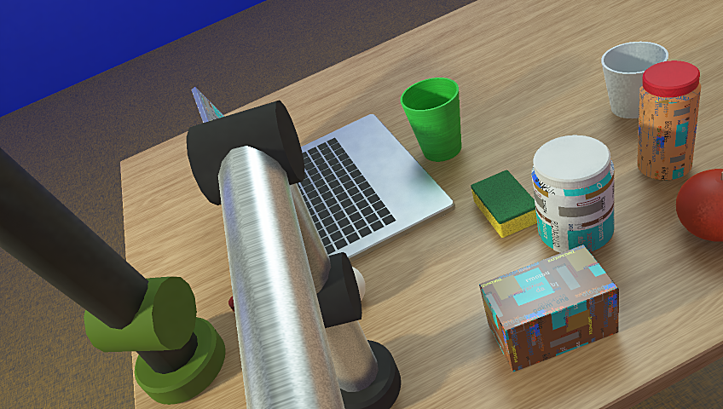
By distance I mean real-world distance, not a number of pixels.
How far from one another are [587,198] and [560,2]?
27.38 inches

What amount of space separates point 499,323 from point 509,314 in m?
0.013

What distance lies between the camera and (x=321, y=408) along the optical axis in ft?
0.925

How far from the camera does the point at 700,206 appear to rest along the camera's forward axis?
62.5 centimetres

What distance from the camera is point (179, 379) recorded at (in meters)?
0.685

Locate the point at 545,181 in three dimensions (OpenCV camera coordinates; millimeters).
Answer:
(205, -26, 645)

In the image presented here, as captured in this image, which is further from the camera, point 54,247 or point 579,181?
point 579,181

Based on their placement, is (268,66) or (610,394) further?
(268,66)

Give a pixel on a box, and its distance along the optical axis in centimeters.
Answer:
(551, 307), 56.9 centimeters

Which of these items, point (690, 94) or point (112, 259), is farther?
point (690, 94)

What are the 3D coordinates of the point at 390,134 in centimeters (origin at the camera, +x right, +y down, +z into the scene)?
(5.0, -11.9, 97.8)

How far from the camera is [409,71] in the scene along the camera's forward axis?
1142 mm

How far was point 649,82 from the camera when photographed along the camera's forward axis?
674 millimetres

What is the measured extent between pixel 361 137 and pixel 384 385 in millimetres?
497

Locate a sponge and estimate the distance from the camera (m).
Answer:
(505, 203), 0.753 m

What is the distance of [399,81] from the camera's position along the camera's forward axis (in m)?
1.124

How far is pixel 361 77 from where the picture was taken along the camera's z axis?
1.179 m

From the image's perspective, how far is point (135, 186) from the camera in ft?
3.646

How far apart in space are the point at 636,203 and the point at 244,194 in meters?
0.552
